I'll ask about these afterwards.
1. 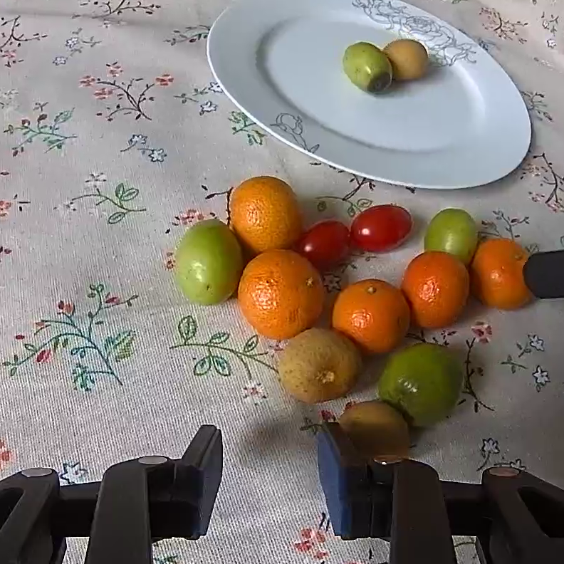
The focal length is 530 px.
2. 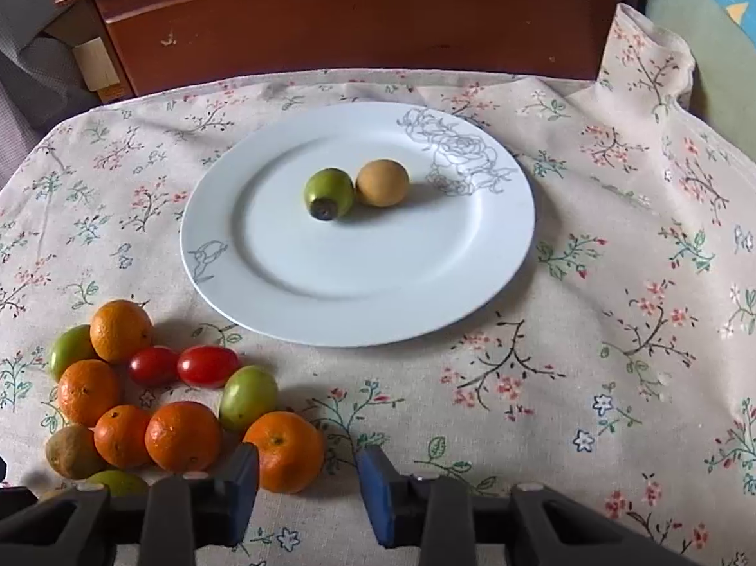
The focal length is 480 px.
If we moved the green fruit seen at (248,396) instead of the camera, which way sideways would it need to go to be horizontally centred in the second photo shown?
right
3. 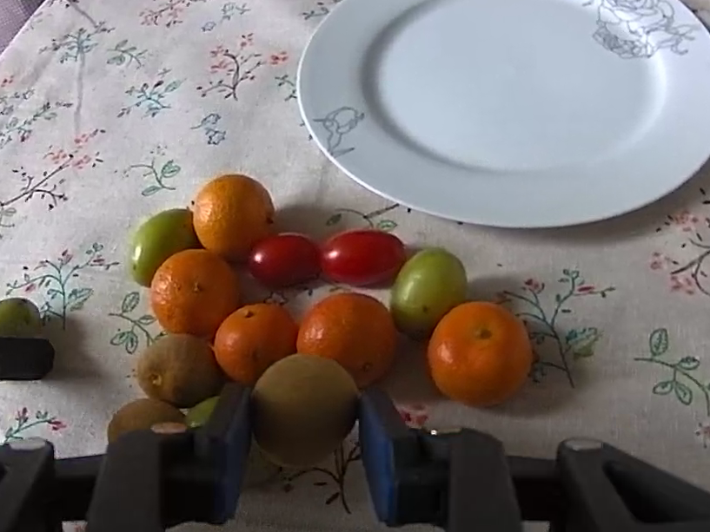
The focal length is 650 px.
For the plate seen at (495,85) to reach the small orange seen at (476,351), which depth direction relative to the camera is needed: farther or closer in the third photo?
closer
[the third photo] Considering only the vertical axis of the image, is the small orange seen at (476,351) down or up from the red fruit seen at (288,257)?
down
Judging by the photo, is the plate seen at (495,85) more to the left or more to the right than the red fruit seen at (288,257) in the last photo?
right
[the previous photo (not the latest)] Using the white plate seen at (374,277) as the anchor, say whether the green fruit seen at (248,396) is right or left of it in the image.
left
